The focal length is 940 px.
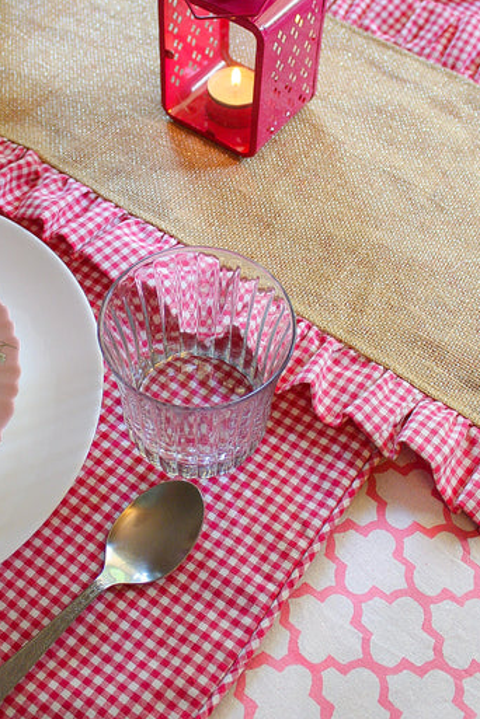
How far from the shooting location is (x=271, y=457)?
731 millimetres

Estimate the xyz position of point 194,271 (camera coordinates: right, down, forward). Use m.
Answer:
(-0.04, -0.07, 0.78)

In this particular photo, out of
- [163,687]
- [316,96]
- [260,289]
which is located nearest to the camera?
[163,687]

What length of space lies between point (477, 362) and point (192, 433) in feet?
0.85

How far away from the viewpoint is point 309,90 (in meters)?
0.95

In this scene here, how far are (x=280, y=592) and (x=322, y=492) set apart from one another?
0.08 metres

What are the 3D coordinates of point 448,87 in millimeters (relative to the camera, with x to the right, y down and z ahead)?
(220, -288, 987)

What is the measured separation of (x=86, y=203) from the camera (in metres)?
0.88

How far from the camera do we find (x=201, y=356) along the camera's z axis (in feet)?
2.59

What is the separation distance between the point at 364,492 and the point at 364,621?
0.10 metres

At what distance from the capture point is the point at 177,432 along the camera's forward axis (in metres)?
0.68

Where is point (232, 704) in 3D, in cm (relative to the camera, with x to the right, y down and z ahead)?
(-1, 23, 64)

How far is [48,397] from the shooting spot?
0.71 metres

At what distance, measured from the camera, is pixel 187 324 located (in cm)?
79

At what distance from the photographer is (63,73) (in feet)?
3.24

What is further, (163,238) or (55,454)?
(163,238)

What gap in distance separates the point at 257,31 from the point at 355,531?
426 millimetres

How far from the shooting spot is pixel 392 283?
83 cm

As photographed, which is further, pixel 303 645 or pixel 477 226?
pixel 477 226

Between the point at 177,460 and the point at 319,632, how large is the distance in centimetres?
16

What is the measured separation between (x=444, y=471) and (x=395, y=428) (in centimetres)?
5

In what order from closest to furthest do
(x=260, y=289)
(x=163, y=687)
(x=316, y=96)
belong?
(x=163, y=687) < (x=260, y=289) < (x=316, y=96)

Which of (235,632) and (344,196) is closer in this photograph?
(235,632)
